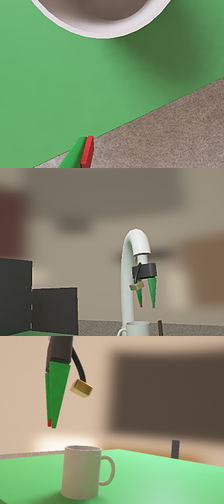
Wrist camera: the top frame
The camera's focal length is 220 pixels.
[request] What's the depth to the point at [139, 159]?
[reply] Somewhere near 118.1 cm.
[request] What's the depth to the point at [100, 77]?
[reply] Somewhere near 25.1 cm.
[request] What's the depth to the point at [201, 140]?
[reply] Somewhere near 111.7 cm.
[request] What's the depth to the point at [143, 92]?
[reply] Somewhere near 25.5 cm.
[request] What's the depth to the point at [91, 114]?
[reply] Somewhere near 26.9 cm.
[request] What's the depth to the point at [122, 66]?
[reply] Somewhere near 24.5 cm.
